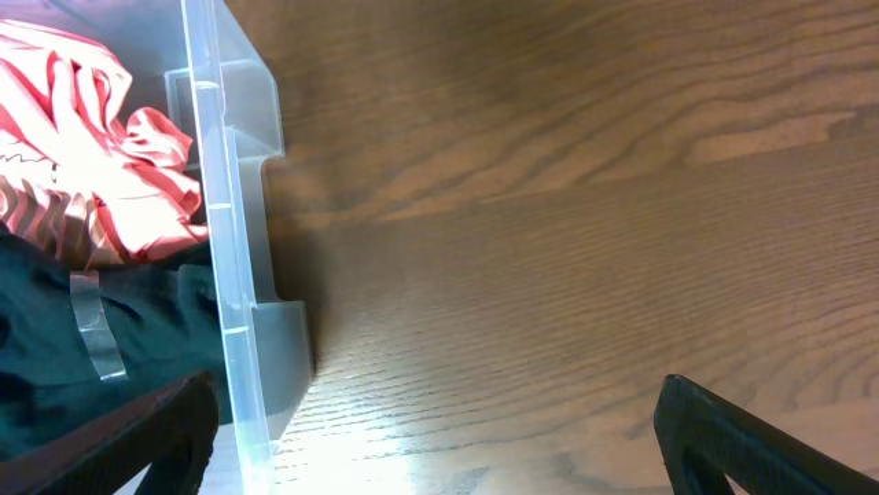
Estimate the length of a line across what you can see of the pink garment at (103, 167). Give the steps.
Real span ≈ 12.6 cm
Edge pixels: (103, 47), (103, 263)
Span in pixels = 263 - 47 = 216 px
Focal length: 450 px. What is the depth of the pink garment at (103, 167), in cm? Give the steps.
Depth = focal length · real span / span in pixels = 450 · 12.6 / 216 = 26.2 cm
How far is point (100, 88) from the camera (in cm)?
25.8
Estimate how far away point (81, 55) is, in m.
0.253
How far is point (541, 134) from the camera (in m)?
0.313
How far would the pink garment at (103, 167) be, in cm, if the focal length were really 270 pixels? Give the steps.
Depth = focal length · real span / span in pixels = 270 · 12.6 / 216 = 15.8 cm
